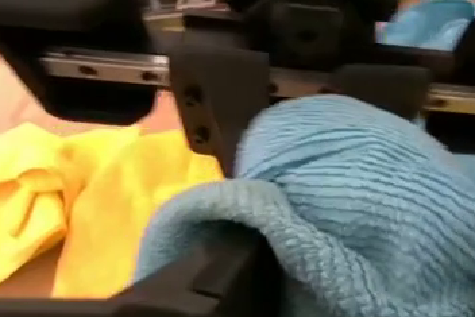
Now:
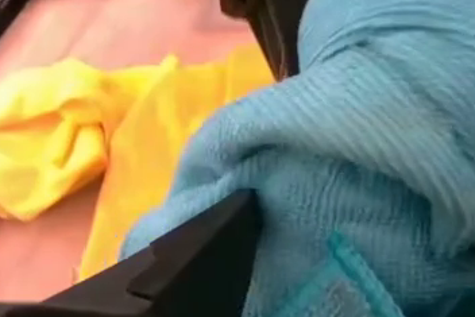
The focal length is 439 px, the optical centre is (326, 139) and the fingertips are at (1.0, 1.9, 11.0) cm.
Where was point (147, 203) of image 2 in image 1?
[110, 272]
